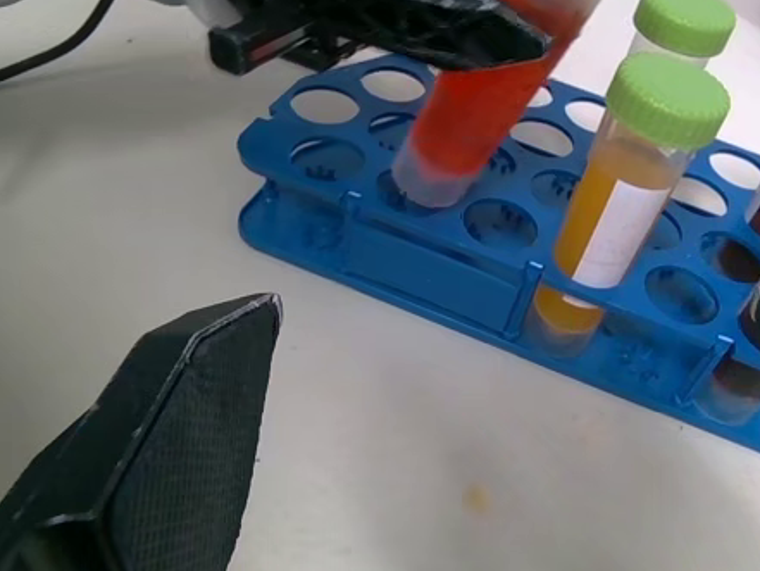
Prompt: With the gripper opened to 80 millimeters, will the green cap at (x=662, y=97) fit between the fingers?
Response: yes

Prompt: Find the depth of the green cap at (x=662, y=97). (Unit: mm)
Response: 192

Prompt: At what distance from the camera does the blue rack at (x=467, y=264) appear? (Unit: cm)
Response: 25

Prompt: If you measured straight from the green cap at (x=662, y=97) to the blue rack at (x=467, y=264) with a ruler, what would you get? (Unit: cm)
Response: 9

